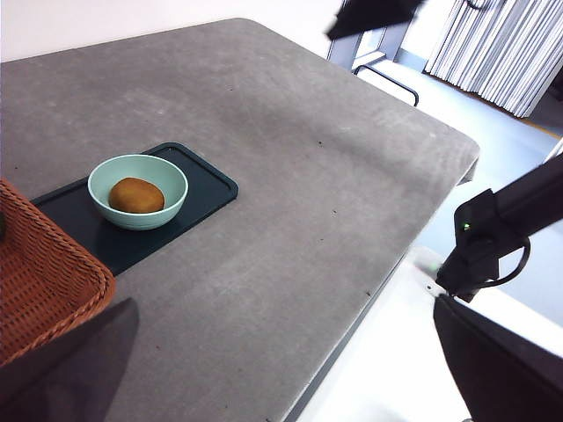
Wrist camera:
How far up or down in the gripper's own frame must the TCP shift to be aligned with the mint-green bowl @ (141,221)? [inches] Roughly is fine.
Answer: In the gripper frame, the vertical correction needed to align with the mint-green bowl @ (141,221) is 4 in down.
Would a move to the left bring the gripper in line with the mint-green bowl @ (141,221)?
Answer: Yes
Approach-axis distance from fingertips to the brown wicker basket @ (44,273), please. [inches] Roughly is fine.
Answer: It's 11 in.
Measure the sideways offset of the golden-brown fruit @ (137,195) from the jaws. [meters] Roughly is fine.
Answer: Maybe 0.20 m left.
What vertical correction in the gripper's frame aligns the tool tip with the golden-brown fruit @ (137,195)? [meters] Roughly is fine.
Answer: Shift 0.09 m down.
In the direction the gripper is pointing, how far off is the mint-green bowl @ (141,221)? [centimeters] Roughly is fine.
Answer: 36 cm forward.
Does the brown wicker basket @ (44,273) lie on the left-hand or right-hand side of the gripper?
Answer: Easy: left.
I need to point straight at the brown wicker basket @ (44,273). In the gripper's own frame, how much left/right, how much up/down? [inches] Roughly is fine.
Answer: Move the gripper 11 in left and 6 in down.
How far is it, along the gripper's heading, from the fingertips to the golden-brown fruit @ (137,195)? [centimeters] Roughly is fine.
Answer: Roughly 39 cm.
